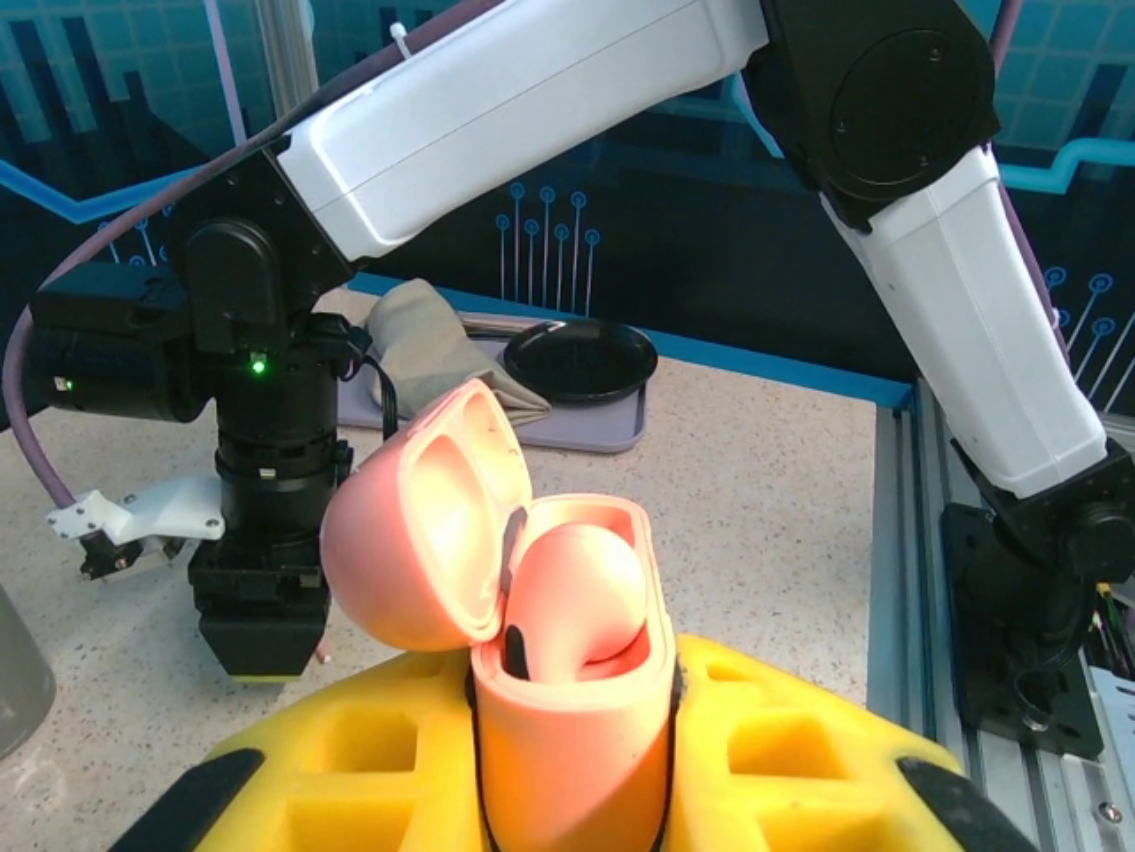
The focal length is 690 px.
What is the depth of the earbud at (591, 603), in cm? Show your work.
Physical size ≈ 1.4 cm
Endpoints: (506, 603), (644, 603)
Apparent size = 644 - 506 = 138 px
Distance = focal length · physical size / apparent size = 690 · 1.4 / 138 = 7.0 cm
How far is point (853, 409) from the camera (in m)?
0.66
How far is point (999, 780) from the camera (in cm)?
36.5
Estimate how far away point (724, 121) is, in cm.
65.6
